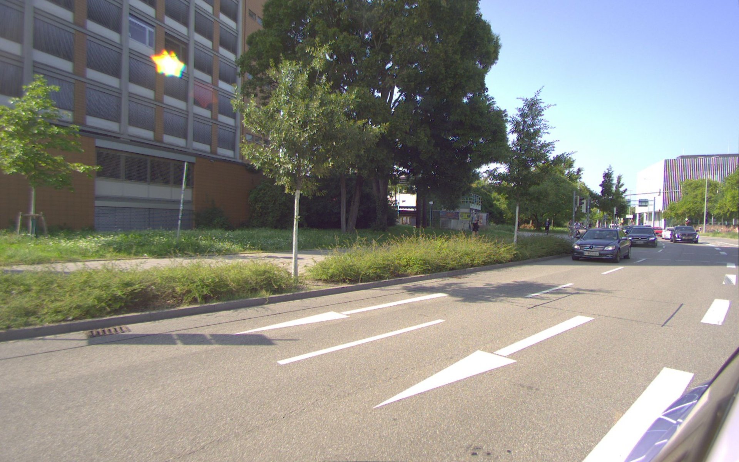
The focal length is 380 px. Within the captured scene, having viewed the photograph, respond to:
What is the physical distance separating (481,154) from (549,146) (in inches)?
202

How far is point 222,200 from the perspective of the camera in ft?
85.9

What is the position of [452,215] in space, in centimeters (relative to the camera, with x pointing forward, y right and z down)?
(3277, 751, -90)

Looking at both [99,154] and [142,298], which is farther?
[99,154]

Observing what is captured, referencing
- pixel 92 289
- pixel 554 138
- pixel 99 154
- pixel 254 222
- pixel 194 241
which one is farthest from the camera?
pixel 254 222

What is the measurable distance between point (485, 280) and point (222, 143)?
130 feet

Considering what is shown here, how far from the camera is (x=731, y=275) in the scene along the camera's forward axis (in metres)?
11.5

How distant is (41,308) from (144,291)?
54.3 inches

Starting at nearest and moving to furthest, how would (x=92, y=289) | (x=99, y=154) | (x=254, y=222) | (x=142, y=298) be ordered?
1. (x=92, y=289)
2. (x=142, y=298)
3. (x=99, y=154)
4. (x=254, y=222)

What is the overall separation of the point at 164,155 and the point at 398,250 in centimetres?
1717

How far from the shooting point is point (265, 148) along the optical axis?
8615 millimetres

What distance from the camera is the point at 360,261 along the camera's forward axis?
32.4ft

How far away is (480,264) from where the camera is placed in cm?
1296

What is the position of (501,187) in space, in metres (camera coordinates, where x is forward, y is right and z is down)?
(16.68, 5.99, -1.66)

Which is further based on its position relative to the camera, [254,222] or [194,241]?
[254,222]

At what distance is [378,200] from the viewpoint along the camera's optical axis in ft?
92.0

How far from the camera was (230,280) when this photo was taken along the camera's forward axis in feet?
23.2

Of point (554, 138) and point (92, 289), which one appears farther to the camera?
point (554, 138)

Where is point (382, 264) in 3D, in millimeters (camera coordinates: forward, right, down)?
(9970, 460, 947)

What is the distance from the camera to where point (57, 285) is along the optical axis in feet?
20.1

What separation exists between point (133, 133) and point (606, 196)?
39.6 meters

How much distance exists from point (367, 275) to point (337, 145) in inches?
125

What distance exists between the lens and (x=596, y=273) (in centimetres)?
1178
